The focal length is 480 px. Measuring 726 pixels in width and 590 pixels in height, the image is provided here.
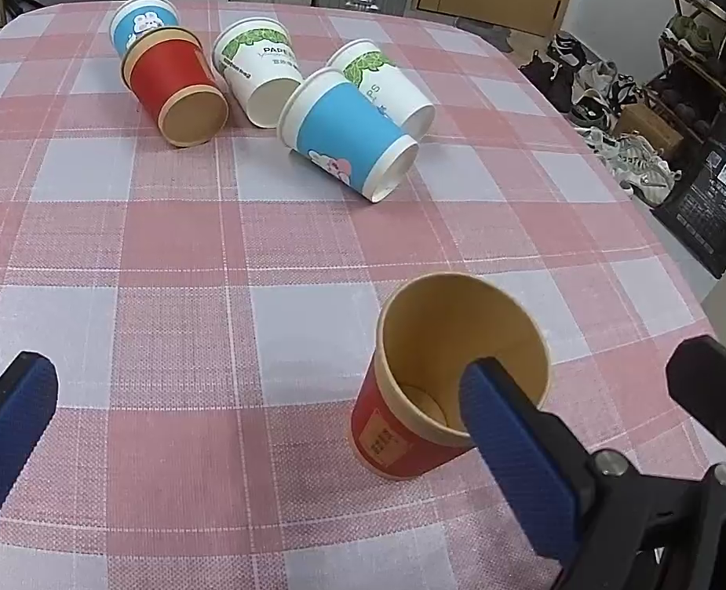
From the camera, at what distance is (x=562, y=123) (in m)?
0.530

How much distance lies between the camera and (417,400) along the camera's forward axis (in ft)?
0.828

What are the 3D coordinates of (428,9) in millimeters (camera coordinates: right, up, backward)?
(395, 1395, -2099)

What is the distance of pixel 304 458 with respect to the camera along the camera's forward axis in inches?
8.78

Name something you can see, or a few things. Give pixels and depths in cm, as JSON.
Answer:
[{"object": "blue cartoon-print cup", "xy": [143, 28], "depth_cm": 33.8}]

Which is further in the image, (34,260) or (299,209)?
(299,209)

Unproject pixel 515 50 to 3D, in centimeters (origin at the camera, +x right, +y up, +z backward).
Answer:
(78.7, 111.7, -202.6)

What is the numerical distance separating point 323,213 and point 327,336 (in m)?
0.100

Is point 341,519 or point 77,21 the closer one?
point 341,519

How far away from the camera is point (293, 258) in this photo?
298 mm

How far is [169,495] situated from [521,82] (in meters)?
0.617

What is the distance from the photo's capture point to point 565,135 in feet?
1.685

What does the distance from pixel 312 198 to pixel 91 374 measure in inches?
7.62

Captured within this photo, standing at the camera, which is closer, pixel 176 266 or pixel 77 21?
pixel 176 266

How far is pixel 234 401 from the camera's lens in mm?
231

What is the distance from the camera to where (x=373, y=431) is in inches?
7.67

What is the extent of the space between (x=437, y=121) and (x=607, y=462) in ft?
1.387

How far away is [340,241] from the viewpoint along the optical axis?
31.7 centimetres
